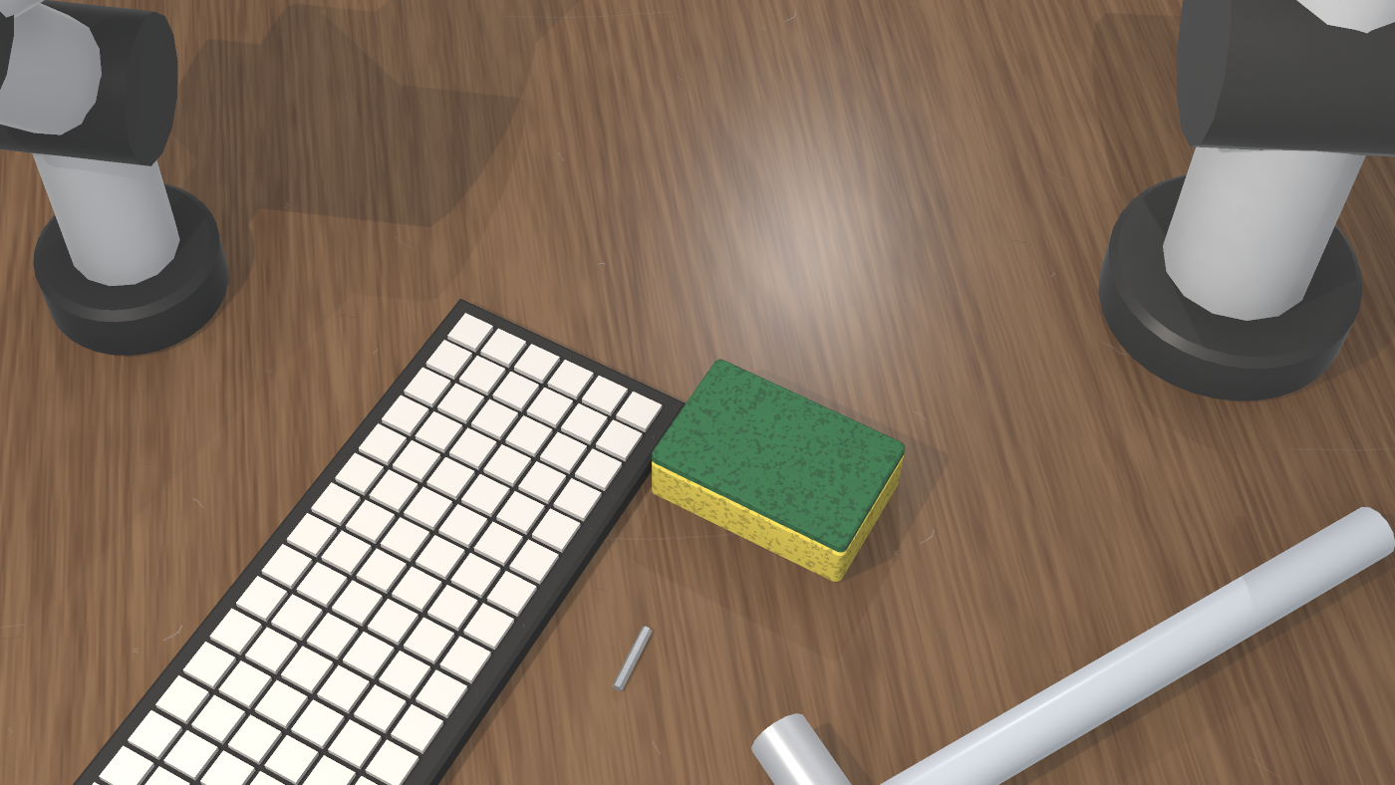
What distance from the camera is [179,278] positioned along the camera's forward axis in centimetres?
95.9

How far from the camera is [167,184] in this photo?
39.22 inches

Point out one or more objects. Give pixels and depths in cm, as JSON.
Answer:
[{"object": "keyboard", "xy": [404, 573], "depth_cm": 89.1}]

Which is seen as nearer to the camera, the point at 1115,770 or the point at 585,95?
the point at 1115,770

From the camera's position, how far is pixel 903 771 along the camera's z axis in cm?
83.5

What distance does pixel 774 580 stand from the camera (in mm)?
909

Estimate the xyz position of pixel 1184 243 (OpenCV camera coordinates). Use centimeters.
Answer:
(23.4, -7.1, 95.0)

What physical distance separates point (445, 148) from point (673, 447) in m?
0.248

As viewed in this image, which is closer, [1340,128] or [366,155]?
[1340,128]

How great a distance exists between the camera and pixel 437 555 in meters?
0.893

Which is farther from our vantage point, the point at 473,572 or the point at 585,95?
the point at 585,95

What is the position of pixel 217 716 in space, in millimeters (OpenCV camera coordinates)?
(-205, 138, 845)

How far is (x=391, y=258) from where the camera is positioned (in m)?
1.014

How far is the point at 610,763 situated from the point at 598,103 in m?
0.390

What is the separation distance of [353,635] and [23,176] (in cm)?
34.4

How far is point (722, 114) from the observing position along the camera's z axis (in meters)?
1.077

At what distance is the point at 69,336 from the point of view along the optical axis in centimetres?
97.2

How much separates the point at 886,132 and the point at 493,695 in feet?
1.289
